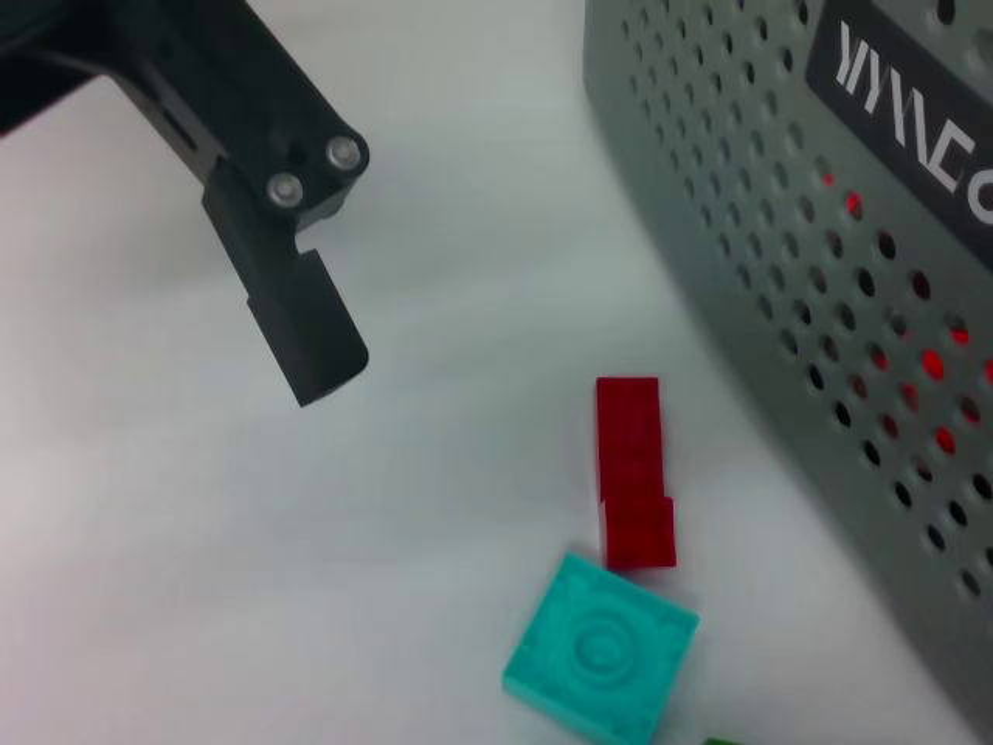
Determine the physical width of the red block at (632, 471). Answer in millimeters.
15 millimeters
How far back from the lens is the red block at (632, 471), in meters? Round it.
0.22 meters
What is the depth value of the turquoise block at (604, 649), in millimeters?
198 millimeters
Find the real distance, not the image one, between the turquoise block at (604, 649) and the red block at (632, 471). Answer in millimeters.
43 millimeters
